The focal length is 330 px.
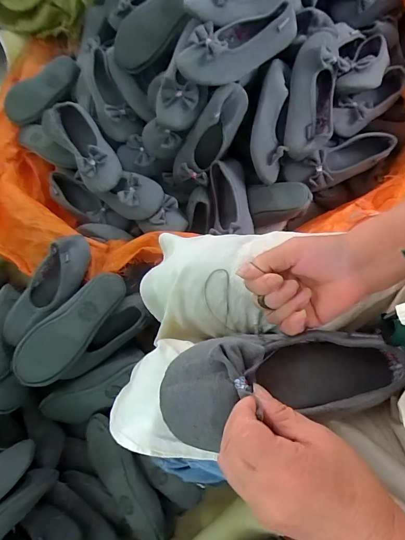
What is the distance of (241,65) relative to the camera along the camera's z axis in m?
0.63

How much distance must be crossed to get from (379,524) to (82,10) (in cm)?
144.0

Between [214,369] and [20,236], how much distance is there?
2.206ft

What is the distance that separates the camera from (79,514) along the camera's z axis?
0.61 meters

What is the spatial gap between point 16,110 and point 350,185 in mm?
919

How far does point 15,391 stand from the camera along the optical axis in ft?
2.08

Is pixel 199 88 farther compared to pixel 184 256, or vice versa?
pixel 199 88

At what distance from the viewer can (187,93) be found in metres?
0.66

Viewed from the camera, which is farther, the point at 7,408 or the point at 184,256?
the point at 7,408

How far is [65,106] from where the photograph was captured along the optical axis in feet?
2.46

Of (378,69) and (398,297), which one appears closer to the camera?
(398,297)

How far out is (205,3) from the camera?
0.62 m

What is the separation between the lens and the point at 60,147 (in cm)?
87.5

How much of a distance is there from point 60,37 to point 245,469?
1.44m

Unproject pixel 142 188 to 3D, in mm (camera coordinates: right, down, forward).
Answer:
(-133, -180, 720)

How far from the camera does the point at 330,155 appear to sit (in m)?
0.69

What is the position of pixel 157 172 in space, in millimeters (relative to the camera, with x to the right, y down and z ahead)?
(-106, -231, 774)

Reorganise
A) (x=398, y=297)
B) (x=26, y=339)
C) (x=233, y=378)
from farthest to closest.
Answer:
1. (x=26, y=339)
2. (x=398, y=297)
3. (x=233, y=378)

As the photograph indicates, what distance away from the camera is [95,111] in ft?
2.60

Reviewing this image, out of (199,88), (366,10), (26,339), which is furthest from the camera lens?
(366,10)

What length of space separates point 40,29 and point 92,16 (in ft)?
1.03

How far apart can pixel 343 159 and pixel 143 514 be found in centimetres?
77.9

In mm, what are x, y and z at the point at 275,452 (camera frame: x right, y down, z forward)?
(46, 116, 207)
